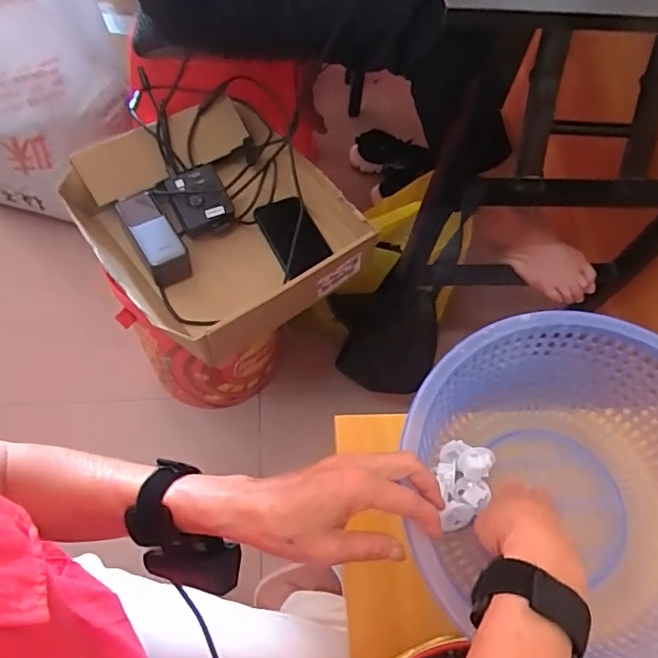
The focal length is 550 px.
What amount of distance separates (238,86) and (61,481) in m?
0.63

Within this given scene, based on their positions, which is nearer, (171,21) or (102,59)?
(171,21)

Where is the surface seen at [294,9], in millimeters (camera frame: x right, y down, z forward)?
(-41, -377, 647)

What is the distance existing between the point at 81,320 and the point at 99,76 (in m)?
0.54

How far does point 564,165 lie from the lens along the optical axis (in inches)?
26.74

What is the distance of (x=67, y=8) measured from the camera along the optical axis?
955mm

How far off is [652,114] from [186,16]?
1.980ft

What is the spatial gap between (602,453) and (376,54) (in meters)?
0.51

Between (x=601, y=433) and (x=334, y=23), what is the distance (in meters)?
0.52

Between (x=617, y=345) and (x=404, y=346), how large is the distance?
409mm

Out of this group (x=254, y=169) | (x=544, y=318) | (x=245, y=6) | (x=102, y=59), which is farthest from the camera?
(x=102, y=59)

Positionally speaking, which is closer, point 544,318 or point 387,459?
point 387,459

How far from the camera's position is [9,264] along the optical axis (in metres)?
1.24

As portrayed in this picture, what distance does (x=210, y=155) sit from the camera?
2.700 ft

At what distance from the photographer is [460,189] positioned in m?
0.73

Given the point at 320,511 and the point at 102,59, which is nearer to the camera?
the point at 320,511

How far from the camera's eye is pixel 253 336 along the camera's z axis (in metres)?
0.69

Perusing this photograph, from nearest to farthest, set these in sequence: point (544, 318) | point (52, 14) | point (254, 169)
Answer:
point (544, 318)
point (254, 169)
point (52, 14)

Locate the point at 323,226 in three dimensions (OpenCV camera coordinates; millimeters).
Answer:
(-8, -151, 813)

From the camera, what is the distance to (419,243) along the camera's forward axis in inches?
32.34

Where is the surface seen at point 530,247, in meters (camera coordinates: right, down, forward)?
(0.315, -0.128, 0.859)

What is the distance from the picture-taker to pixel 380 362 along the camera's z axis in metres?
0.90

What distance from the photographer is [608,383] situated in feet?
1.63
